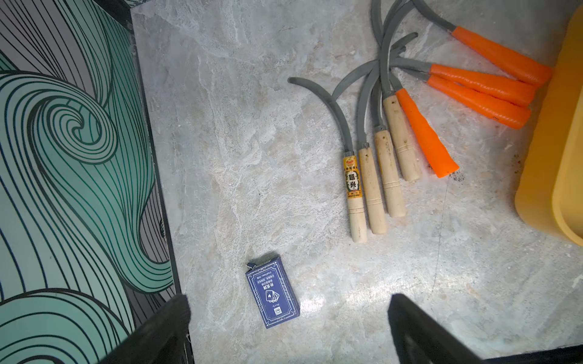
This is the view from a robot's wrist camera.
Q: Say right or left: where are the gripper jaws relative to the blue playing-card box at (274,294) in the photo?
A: right
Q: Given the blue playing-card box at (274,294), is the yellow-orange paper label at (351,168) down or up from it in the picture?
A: up
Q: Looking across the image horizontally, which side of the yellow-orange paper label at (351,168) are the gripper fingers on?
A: left
